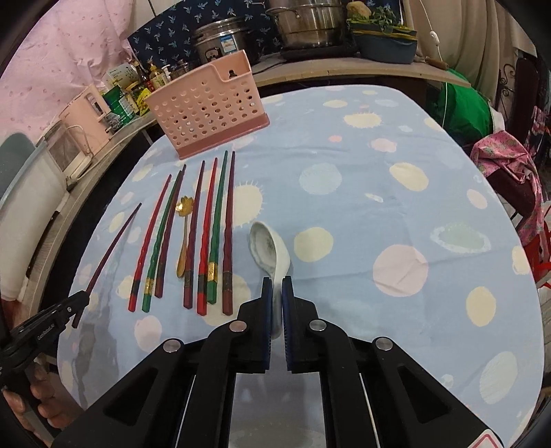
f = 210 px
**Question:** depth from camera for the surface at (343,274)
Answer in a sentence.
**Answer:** The camera is separated from the surface at (343,274) by 16.3 cm.

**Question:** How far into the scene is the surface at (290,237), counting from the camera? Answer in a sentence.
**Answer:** From the viewpoint of this photo, the surface at (290,237) is 19.8 cm away.

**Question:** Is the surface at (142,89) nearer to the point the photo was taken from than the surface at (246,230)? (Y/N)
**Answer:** N.

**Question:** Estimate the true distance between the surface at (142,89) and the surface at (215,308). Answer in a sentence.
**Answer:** The distance from the surface at (142,89) to the surface at (215,308) is 111.8 cm.

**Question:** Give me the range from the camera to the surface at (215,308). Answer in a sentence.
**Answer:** The surface at (215,308) appears at a camera distance of 17.5 cm.

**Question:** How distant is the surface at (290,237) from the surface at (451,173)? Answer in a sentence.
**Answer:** The Euclidean distance from the surface at (451,173) to the surface at (290,237) measures 21.6 cm.

